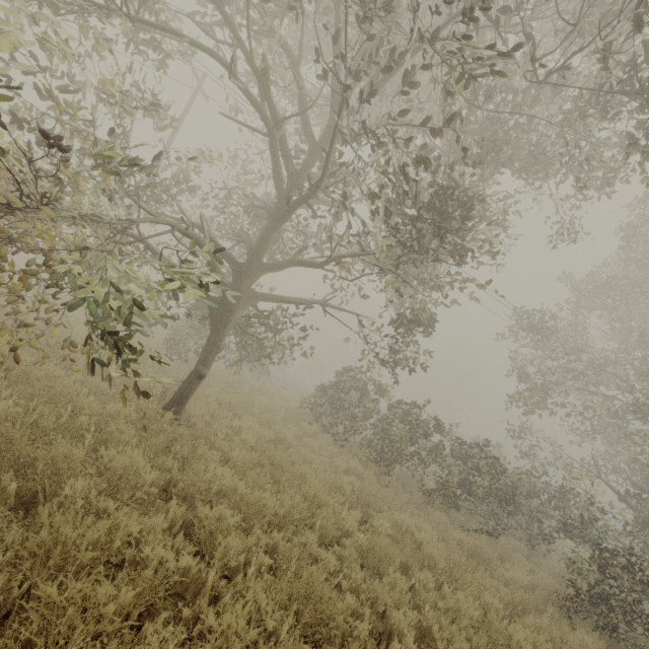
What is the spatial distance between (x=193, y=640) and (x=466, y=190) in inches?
264

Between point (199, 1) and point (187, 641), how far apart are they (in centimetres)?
1024

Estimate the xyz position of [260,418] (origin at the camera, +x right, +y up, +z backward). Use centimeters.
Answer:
(-219, -319, -1105)

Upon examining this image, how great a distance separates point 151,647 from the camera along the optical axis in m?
2.55

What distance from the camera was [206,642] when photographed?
2.89 metres

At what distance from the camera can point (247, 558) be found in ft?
14.1

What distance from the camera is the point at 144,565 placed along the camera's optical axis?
12.0ft

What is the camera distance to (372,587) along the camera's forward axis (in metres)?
4.74

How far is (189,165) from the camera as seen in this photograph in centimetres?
880

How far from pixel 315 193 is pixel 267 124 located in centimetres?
175

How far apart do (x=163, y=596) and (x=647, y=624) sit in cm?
990

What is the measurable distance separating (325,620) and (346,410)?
9.69 meters

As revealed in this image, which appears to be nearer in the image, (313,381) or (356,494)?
(356,494)

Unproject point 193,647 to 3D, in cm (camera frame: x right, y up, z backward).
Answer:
(-122, -300, -301)

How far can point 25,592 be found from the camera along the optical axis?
284cm

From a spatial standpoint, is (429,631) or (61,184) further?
(61,184)

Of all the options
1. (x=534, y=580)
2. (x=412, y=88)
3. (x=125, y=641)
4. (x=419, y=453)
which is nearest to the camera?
(x=125, y=641)

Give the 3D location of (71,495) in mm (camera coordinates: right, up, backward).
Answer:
(-2800, -1891, -3592)

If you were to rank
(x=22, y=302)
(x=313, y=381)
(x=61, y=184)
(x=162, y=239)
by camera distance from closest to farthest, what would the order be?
(x=22, y=302), (x=61, y=184), (x=313, y=381), (x=162, y=239)

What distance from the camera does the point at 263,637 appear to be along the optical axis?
10.5ft

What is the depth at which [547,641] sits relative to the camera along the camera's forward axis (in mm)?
5750

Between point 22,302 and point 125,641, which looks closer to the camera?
point 125,641
